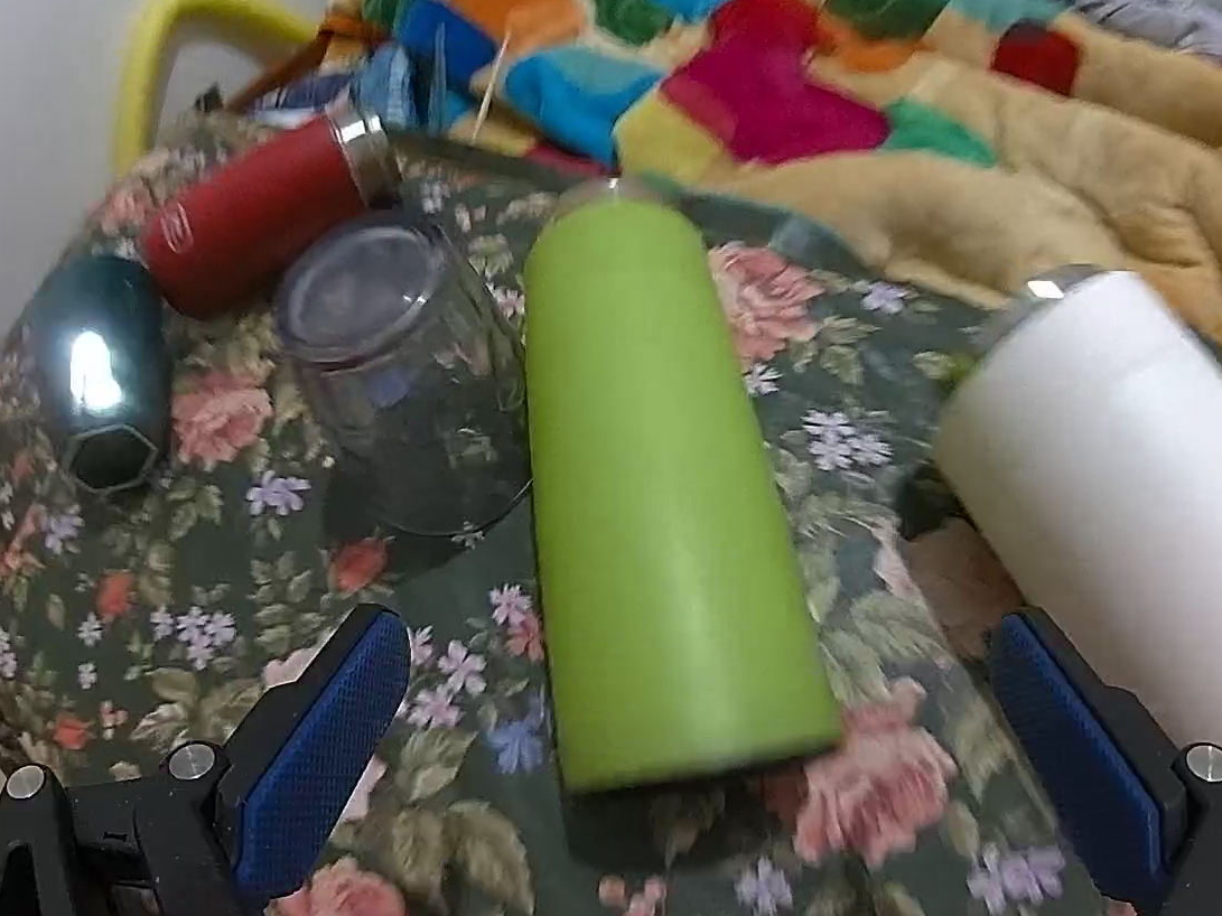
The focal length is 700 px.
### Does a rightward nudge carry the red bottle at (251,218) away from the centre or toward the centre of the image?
Toward the centre.

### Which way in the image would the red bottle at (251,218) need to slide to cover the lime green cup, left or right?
Right.

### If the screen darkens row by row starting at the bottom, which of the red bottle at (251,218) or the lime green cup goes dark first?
The lime green cup.

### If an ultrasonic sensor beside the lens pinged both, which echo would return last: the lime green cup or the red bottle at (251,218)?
The red bottle.

